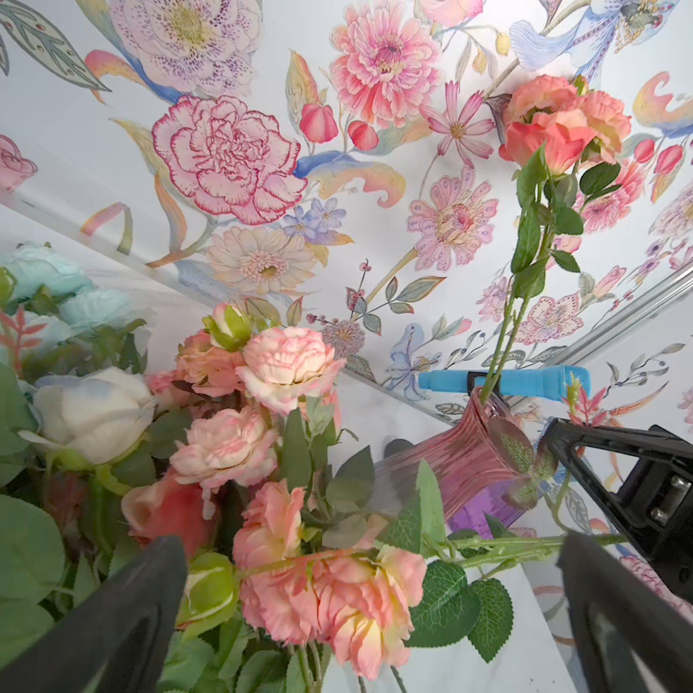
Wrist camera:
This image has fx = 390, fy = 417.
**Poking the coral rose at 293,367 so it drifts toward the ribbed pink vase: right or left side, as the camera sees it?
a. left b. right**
a

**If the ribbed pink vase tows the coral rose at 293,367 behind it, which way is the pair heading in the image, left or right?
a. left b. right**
b

